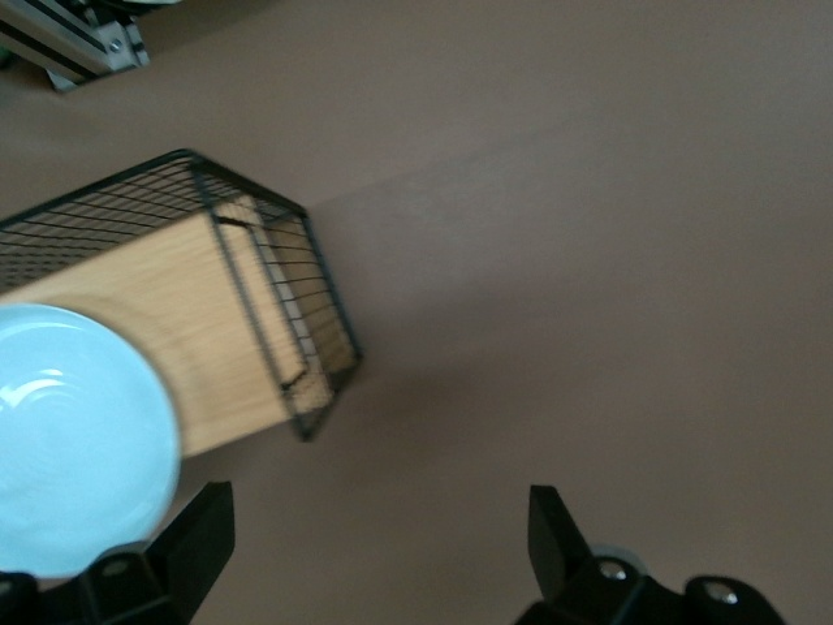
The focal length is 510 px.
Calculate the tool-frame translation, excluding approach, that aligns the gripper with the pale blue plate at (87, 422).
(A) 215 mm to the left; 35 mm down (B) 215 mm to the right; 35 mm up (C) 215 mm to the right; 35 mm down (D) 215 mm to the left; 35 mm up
(A) 215 mm to the left; 35 mm down
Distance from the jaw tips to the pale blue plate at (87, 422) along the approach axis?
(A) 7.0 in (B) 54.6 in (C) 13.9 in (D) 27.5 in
(A) 7.0 in
